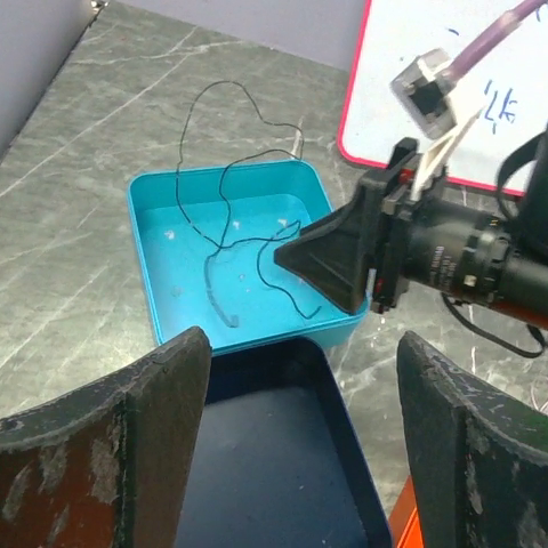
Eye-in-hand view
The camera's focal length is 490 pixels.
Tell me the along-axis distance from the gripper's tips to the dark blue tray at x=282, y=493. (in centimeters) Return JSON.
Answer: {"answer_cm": 3.3}
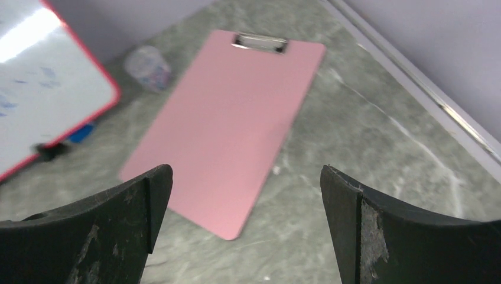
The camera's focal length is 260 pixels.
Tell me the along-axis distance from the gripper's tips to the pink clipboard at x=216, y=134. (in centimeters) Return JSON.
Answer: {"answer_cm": 16.6}
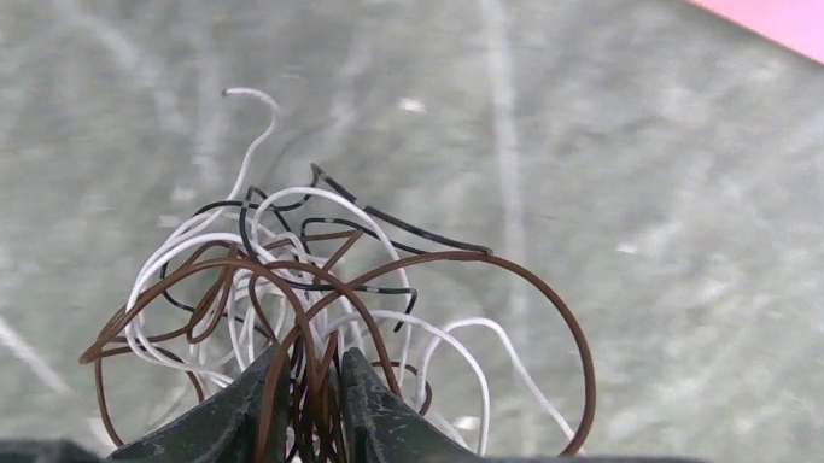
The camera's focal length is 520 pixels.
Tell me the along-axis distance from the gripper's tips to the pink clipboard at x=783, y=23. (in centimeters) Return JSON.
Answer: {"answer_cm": 12.0}
